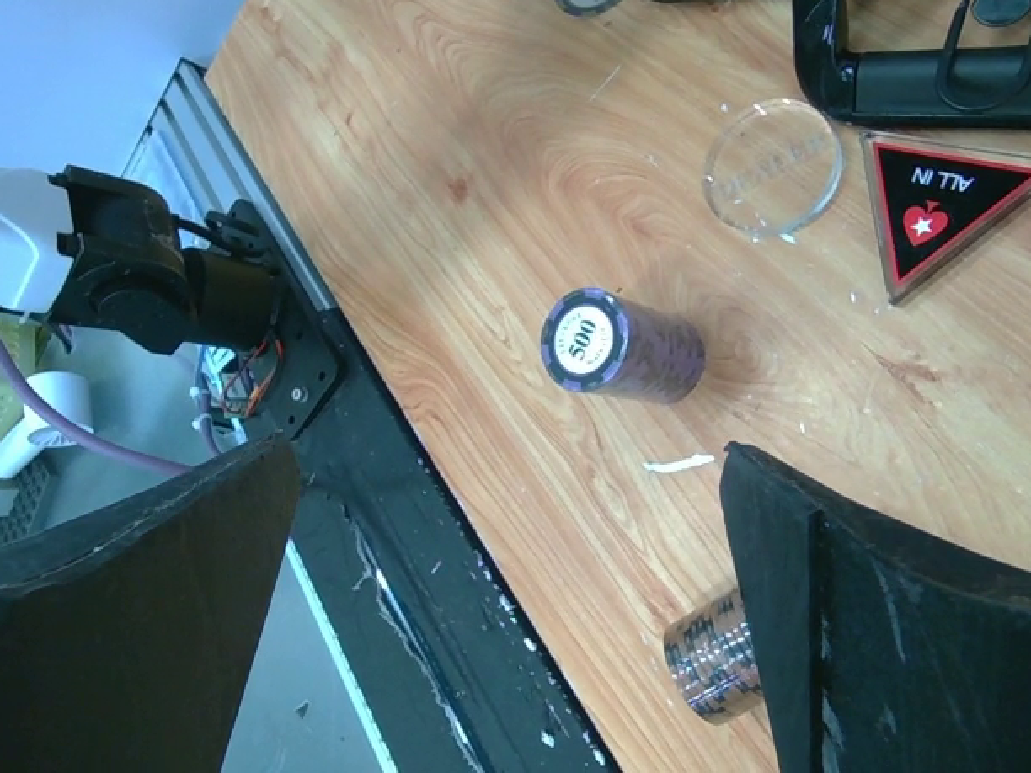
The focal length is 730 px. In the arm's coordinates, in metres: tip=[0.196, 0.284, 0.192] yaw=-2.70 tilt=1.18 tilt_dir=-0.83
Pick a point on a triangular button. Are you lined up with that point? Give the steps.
Triangular button: pixel (945, 187)
Spot straight below the gripper: (782, 480)
Offset right in the image: about 0.072 m
Offset up in the image: about 0.102 m
Image right, in the arm's axes = (cos(yaw), sin(yaw)) = (cos(-2.70), sin(-2.70)) = (-0.904, -0.427)
Image up, in the arm's axes = (-sin(yaw), cos(yaw)) = (0.427, -0.904)
Move = offset right * image right + offset up * image up = 0.072 * (-0.904, -0.427) + 0.102 * (0.427, -0.904) = (-0.022, -0.123) m
Target = tip + move = (0.196, 0.284) + (-0.022, -0.123) = (0.174, 0.161) m
Distance to move = sqrt((-0.022)^2 + (-0.123)^2) = 0.125 m
Lined up (within 0.02 m)? 0.125 >= 0.02, so no
